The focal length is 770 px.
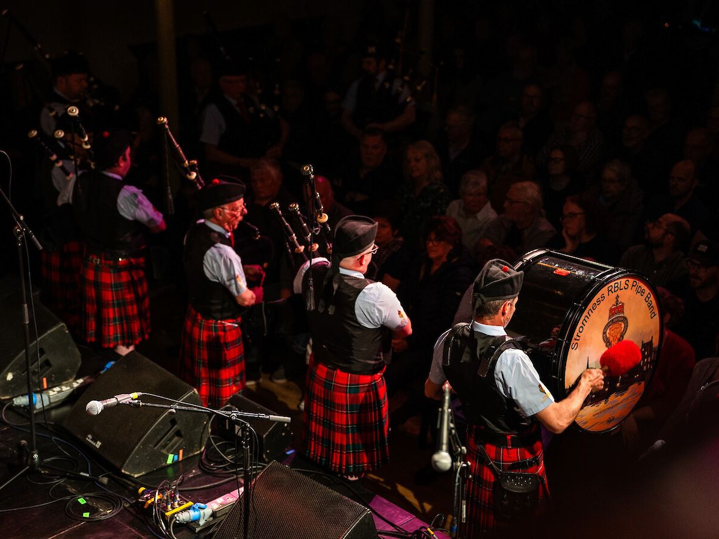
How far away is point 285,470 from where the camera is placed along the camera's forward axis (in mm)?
3185

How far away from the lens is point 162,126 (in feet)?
15.0

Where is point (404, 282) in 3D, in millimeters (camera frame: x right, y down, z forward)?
(277, 80, 4757)

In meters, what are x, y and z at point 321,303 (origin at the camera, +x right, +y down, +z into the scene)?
(-0.18, 0.16, 3.59)

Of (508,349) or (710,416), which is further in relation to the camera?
(508,349)

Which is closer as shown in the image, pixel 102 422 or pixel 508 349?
pixel 508 349

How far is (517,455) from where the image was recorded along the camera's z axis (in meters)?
3.05

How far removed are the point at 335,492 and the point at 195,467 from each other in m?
1.05

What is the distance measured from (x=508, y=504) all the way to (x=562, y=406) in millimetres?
455

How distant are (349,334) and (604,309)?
114cm

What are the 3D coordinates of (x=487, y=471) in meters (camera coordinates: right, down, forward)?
(0.52, 0.82, 3.13)

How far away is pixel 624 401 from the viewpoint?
333cm

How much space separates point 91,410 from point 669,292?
2869 mm

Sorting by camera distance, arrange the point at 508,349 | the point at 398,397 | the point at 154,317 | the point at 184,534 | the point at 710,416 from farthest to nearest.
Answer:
1. the point at 154,317
2. the point at 398,397
3. the point at 184,534
4. the point at 508,349
5. the point at 710,416

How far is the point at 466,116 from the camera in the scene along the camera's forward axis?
6000 mm

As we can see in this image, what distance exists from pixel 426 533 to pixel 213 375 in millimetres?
1794

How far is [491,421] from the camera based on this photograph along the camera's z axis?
2.99 metres

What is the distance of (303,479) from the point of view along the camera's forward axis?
3.14 metres

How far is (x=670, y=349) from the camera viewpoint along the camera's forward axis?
370 cm

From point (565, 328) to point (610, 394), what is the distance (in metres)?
0.46

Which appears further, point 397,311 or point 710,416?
point 397,311

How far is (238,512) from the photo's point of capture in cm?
304

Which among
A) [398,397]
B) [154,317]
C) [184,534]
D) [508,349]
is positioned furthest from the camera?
[154,317]
